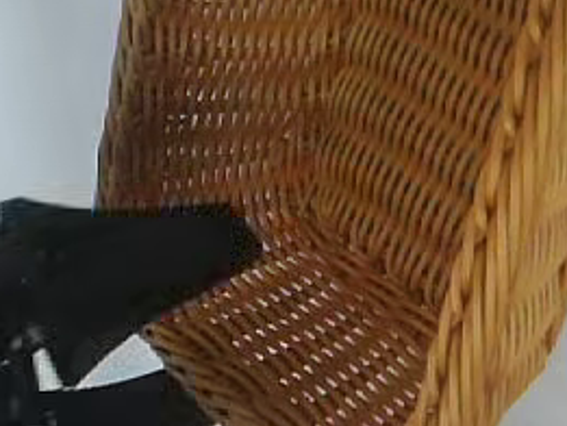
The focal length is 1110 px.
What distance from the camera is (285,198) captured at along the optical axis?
0.431 metres

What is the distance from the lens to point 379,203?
40.3 cm

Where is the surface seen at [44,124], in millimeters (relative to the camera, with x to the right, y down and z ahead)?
(-133, -50, 634)

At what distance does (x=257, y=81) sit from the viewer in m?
0.403

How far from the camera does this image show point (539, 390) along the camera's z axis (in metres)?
0.358

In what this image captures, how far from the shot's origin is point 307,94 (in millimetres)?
416

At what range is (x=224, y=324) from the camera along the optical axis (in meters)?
0.379

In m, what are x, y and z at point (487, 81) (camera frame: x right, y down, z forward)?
(0.067, -0.043, 0.353)

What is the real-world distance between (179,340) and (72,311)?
0.189 feet

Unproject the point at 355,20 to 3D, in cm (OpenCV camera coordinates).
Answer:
(2.7, -7.1, 40.0)

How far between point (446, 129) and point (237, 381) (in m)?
0.109

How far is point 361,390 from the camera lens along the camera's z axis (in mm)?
355

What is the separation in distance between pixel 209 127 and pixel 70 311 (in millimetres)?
106

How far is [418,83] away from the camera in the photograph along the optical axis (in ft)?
1.244

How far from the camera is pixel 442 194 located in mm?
377

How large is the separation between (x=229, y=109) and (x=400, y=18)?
7.1 centimetres
